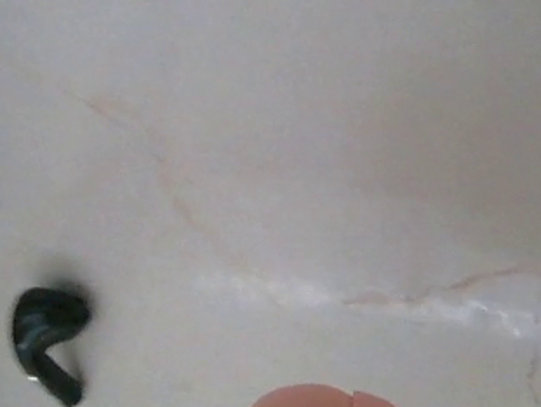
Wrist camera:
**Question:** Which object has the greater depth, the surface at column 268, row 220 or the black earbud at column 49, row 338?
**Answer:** the black earbud at column 49, row 338

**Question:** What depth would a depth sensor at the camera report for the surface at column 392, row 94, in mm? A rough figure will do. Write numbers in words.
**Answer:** one hundred fourteen millimetres

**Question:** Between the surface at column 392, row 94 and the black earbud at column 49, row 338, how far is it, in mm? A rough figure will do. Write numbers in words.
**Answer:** ninety-two millimetres

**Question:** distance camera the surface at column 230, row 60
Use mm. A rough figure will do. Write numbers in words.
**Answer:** one hundred twenty-three millimetres

